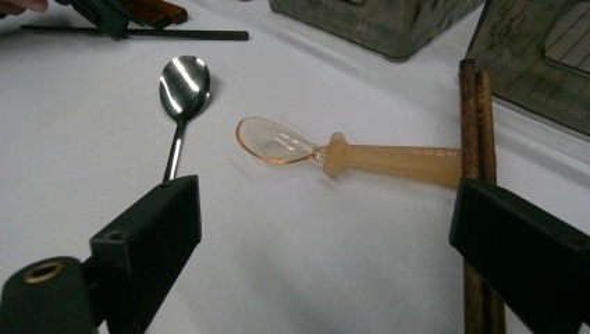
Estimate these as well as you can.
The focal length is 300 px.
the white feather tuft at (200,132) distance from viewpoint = No white feather tuft in this image
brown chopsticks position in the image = (477,118)
